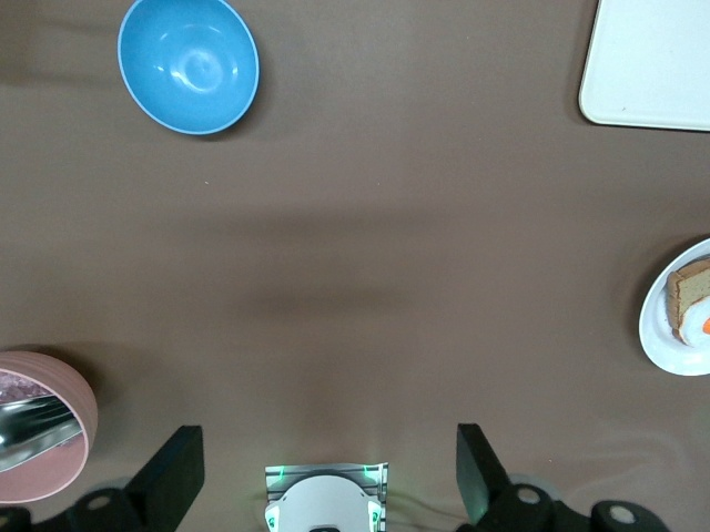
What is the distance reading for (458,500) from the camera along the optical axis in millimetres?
719

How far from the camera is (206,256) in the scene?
537 millimetres

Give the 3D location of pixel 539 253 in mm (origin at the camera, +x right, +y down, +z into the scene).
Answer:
(244, -24, 577)

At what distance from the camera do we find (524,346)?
62.5 cm

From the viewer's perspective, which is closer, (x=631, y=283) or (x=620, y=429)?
(x=631, y=283)

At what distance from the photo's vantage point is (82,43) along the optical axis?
1.470ft

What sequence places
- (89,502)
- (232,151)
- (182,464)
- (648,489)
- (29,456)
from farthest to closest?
(648,489), (29,456), (232,151), (182,464), (89,502)

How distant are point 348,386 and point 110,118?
1.482 feet

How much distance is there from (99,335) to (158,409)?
134 millimetres

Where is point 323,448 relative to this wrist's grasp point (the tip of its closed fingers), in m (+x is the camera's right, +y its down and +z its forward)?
(-0.044, 0.210, 0.492)

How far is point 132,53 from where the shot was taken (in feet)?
1.379

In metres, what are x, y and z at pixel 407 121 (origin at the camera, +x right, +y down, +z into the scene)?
(0.058, -0.176, 0.504)

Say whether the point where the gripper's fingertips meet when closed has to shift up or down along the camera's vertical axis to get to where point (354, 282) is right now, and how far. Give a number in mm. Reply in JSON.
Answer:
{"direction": "up", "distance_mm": 47}

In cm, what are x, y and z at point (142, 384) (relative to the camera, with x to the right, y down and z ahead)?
(-29.9, 15.7, 59.1)

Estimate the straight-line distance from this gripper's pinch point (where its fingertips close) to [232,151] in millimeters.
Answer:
412

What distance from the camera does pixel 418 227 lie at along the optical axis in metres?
0.549

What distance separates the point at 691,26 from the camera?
1.618 feet

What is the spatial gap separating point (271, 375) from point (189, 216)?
0.243 metres

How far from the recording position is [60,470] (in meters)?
0.553

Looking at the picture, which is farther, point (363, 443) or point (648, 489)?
point (648, 489)

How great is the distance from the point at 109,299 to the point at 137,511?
0.511 m

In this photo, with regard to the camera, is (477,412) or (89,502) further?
(477,412)

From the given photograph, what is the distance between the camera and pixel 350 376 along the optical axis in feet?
2.020

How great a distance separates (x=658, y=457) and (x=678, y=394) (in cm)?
12.8

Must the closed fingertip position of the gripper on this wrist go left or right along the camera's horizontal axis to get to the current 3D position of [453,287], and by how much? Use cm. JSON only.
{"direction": "right", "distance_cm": 13.8}

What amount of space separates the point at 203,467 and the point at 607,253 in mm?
596

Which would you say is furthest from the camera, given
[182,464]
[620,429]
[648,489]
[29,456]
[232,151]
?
[648,489]
